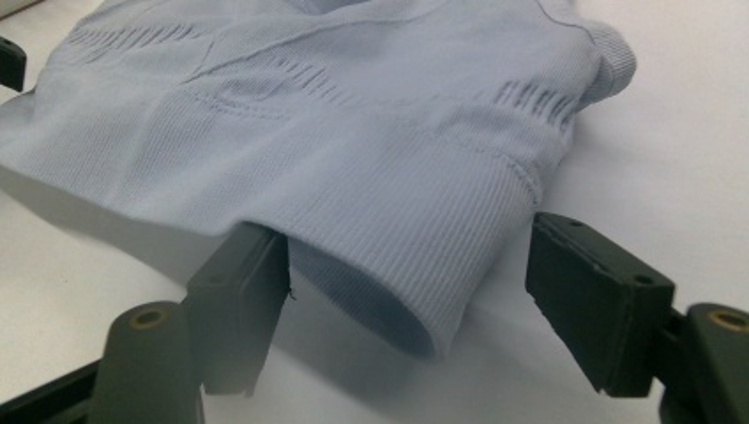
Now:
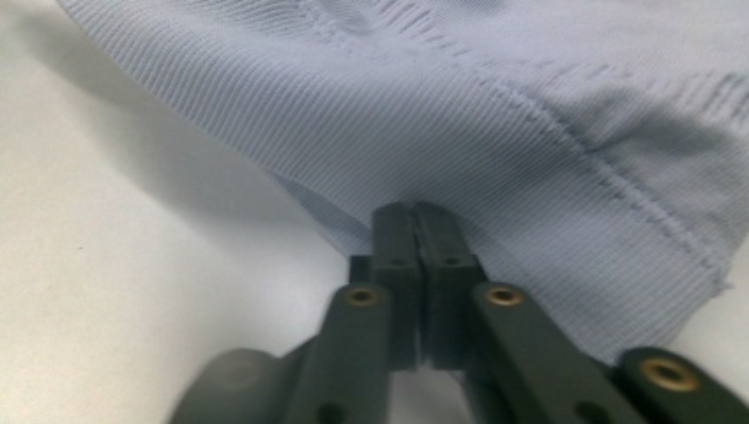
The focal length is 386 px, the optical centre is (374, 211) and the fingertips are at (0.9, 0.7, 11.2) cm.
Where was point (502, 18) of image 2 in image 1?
[381, 65]
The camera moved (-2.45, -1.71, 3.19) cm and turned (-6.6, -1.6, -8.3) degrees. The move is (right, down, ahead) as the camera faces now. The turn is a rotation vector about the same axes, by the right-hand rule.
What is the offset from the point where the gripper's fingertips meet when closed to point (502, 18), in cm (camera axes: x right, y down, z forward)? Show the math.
In image 1: (381, 65)
Lens distortion: small
Corrected for the turn = (381, 65) rotated by (6.6, 1.6, 8.3) degrees = (418, 15)
Parallax in x = 418 - 502 = -84 px
Pixels from centre = 418 - 374 = 44 px
Depth = (focal length · move right - pixels from centre · move ahead) / parallax = (386 · (-2.45) - 44 · 3.19) / (-84) = (-945.7 - 140.36) / (-84) = -1086.06 / (-84) = 12.9 cm
Right of the camera = (x - centre x) · depth / focal length = (502 - 374) · 12.9 / 386 = 4.3 cm
Down from the camera = (y - centre y) · depth / focal length = (18 - 211) · 12.9 / 386 = -6.5 cm
Offset = (right, down, depth) - fingertips = (4.3, -6.5, 12.9) - (0.9, 0.7, 11.2) = (3.4, -7.2, 1.7) cm
Would closing now pinch that exact spot? no
